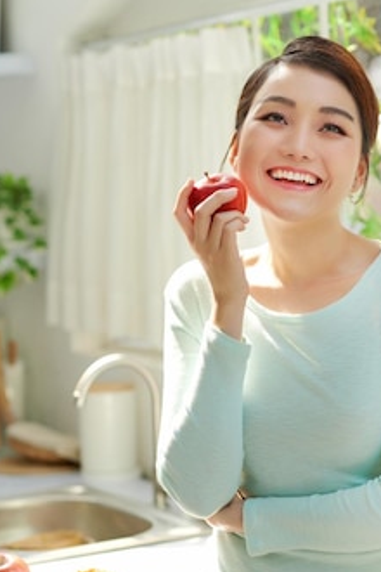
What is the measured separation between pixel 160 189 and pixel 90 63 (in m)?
0.42

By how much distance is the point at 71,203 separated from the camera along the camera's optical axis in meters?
3.37

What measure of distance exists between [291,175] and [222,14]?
46.5 inches

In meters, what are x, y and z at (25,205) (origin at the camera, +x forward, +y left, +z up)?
(3.56, 0.43, 0.21)

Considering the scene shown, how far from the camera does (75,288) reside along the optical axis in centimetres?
337

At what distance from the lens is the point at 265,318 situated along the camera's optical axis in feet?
6.12

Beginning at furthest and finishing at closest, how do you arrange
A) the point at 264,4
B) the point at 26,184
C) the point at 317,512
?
the point at 26,184
the point at 264,4
the point at 317,512

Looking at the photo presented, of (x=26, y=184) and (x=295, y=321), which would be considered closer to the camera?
(x=295, y=321)

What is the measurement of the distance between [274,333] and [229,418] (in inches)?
6.3

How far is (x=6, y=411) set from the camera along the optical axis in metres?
3.67

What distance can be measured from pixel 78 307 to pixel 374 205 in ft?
3.18

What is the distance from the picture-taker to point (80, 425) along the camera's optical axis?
3.31m

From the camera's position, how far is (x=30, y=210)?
3535 millimetres

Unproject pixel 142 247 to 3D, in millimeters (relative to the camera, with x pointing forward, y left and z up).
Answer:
(3149, 111, 91)

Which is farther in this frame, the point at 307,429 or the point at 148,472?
the point at 148,472

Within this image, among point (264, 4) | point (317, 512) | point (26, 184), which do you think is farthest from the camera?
point (26, 184)

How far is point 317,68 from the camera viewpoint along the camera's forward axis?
71.6 inches

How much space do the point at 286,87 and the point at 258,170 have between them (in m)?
0.12

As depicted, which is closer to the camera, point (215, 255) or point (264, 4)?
point (215, 255)

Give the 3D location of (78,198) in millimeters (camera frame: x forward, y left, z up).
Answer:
(3354, 276, 217)

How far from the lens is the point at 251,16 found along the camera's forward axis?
278 centimetres

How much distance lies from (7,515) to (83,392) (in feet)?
2.03

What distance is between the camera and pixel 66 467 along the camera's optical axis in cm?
341
